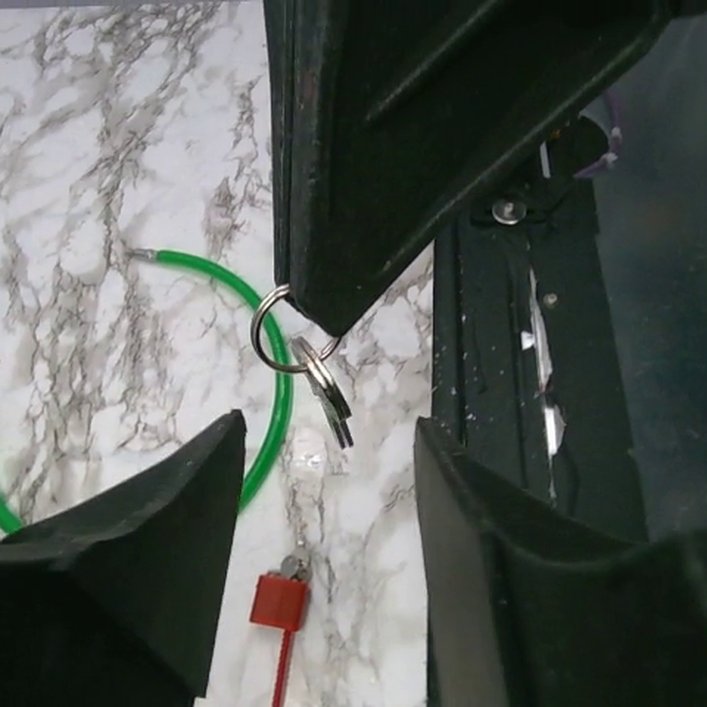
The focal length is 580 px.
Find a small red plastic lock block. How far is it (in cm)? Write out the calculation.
Position in the image: (280, 600)
Edges: (274, 626), (285, 578)
Size in pixels = √((285 − 274)² + (626 − 578)²) = 49 px
Real size ≈ 3.1 cm
Distance = focal length × real size ÷ size in pixels = 580 × 3.1 ÷ 49 = 36.7 cm
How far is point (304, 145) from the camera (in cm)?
9.4
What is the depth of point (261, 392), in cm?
47.0
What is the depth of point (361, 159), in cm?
9.5
